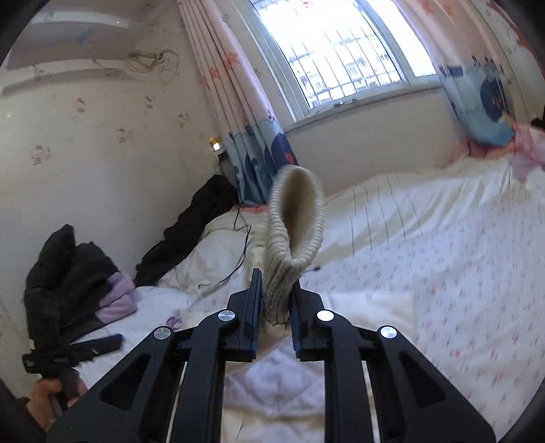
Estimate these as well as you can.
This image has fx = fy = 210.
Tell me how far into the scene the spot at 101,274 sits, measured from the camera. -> 41.4 cm
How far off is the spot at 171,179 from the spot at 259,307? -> 124.3 cm
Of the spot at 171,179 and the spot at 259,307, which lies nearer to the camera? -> The spot at 259,307
